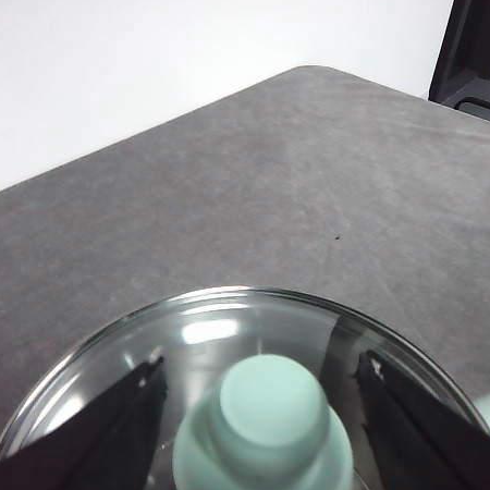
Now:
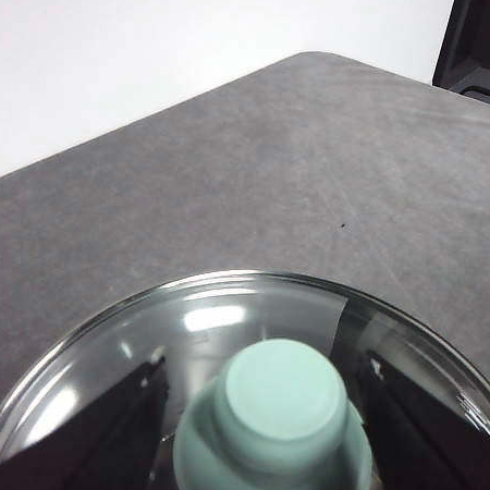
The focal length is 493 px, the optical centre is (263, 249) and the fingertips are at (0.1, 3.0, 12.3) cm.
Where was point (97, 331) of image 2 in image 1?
[102, 344]
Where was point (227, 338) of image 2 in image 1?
[223, 350]
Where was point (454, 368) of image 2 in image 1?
[435, 382]
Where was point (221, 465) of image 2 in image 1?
[216, 470]
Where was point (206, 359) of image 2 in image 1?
[203, 370]
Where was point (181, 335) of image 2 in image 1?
[180, 348]
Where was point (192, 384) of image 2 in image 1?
[190, 394]
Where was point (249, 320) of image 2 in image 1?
[245, 333]
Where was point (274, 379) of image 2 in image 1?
[265, 395]
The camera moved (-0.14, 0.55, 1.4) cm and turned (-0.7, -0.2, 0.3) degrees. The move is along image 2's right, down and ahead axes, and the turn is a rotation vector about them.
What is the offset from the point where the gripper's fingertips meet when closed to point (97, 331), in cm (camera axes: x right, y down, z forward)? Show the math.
In image 1: (102, 344)
Lens distortion: small
With the camera's turn undone = (102, 344) rotated by (0.7, 0.2, -0.3) degrees = (105, 338)
Disparity in x = 105 - 97 = 8 px, too small to triangulate
Depth by eye ≈ 16.9 cm
Right of the camera = (x - centre x) · depth / focal length = (97 - 263) · 16.9 / 493 = -5.7 cm
Down from the camera = (y - centre y) · depth / focal length = (331 - 249) · 16.9 / 493 = 2.8 cm
From the fingertips = (right, down, depth) - fingertips = (-5.7, 2.8, 16.9) - (0.1, 3.0, 12.3) = (-5.8, -0.2, 4.6) cm
Between the fingers? no
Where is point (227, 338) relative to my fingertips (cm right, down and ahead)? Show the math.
In image 1: (223, 350)
Lens distortion: small
With the camera's turn undone = (223, 350) rotated by (0.7, 0.2, -0.3) degrees = (225, 344)
Disparity in y = 344 - 338 = 6 px, too small to triangulate
Depth by eye ≈ 19.0 cm
Right of the camera = (x - centre x) · depth / focal length = (227 - 263) · 19.0 / 493 = -1.4 cm
Down from the camera = (y - centre y) · depth / focal length = (338 - 249) · 19.0 / 493 = 3.4 cm
From the fingertips = (right, down, depth) - fingertips = (-1.4, 3.4, 19.0) - (0.1, 3.0, 12.3) = (-1.5, 0.4, 6.7) cm
Between the fingers? no
